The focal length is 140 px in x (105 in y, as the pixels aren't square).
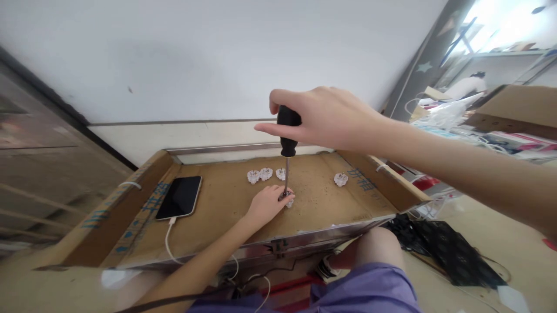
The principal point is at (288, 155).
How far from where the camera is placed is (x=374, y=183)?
41.0cm

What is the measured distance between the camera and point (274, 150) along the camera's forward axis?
0.56 m

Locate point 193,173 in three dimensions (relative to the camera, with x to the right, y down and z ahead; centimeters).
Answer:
(-30.3, 7.5, 44.3)

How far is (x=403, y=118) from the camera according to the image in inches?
17.29

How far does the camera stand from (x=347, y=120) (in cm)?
11.3

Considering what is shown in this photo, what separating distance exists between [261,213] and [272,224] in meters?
0.06

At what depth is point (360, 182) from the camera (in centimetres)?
43.3

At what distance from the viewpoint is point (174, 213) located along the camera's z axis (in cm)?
42.4

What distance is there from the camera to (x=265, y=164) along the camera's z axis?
503 millimetres

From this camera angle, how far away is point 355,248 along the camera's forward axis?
479 mm

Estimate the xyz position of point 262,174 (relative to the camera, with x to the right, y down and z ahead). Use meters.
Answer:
(-0.082, 0.078, 0.433)

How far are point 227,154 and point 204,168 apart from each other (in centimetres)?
10.2

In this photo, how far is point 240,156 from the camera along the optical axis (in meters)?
0.53

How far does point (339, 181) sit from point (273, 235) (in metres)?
0.26

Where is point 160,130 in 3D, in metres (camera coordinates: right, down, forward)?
(-0.400, -0.104, 0.430)

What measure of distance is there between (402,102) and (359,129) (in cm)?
45.3
